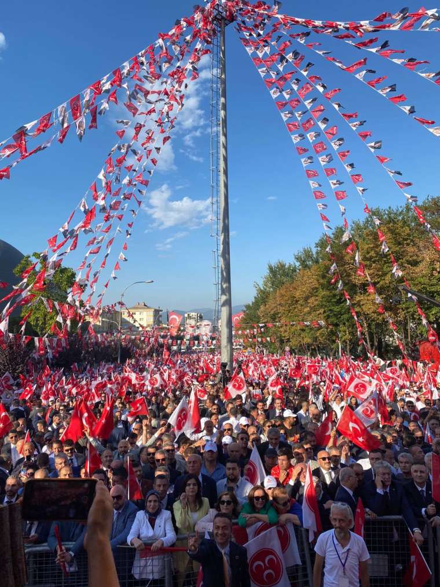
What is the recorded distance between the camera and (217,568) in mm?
4219

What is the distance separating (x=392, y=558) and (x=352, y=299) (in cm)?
3261

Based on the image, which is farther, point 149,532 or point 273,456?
point 273,456

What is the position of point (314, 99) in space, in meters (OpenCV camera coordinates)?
(2.74, -5.64, 13.40)

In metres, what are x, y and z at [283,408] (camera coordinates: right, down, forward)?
(1.83, 3.31, 13.18)

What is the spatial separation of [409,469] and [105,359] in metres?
41.7

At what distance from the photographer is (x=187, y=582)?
4.84m

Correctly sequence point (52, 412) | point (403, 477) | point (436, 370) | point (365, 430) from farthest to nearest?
point (436, 370) → point (52, 412) → point (365, 430) → point (403, 477)

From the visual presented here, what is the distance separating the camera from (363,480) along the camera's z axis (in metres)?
5.92

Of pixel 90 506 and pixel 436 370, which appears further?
pixel 436 370

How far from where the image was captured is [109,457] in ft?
25.5

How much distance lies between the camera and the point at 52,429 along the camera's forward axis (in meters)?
11.3

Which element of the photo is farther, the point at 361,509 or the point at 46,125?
the point at 46,125

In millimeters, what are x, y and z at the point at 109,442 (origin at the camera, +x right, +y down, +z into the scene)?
(-2619, 3540, 10922)

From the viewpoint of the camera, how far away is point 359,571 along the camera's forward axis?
4.32m

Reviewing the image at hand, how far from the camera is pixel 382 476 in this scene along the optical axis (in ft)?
18.7

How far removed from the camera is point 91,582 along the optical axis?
1487 mm

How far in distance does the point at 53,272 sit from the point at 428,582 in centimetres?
939

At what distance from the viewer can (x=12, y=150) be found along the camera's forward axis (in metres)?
8.80

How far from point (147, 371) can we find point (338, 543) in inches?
916

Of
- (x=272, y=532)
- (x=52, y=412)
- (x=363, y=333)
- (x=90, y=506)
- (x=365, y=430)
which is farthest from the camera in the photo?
(x=363, y=333)

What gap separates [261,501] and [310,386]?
1210 centimetres

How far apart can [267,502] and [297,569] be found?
720 mm
